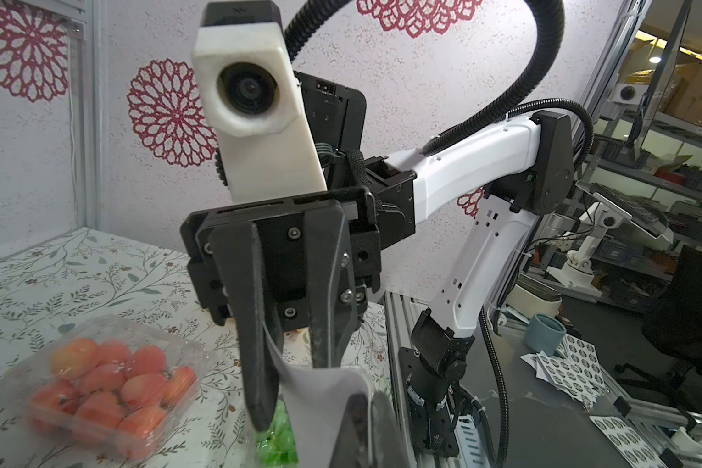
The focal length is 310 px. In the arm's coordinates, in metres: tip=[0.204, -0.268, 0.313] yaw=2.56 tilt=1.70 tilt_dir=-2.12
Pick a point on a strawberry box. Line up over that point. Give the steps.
Strawberry box: pixel (108, 390)
Where the gripper would land: below the image
Gap right in the image ≈ -0.236 m
Gap up in the image ≈ 0.193 m
Image right, in the arm's axes = (cos(yaw), sin(yaw)) = (cos(2.56), sin(2.56)) = (-0.836, 0.549)
Image up, in the arm's axes = (-sin(yaw), cos(yaw)) = (-0.549, -0.836)
Move = gap right × image right + gap up × image up = -0.236 × (-0.836, 0.549) + 0.193 × (-0.549, -0.836) = (0.091, -0.291) m
New position = tip + move = (0.204, -0.268) + (0.091, -0.291) = (0.295, -0.559) m
Length of the move = √(0.091² + (-0.291)²) = 0.305 m
Lined up already (within 0.02 m)? 0.305 ≥ 0.02, so no
